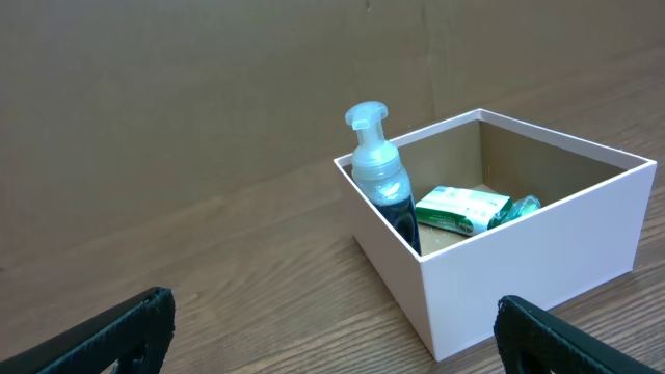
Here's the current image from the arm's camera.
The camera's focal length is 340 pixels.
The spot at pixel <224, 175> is 3 cm above the work surface.
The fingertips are 17 cm off the work surface.
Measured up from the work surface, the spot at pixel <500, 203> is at 3 cm.
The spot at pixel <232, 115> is 13 cm above the work surface.
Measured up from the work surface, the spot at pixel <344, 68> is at 14 cm.
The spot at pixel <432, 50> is 13 cm above the work surface.
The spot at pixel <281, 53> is 20 cm above the work surface.
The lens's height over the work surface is 25 cm.
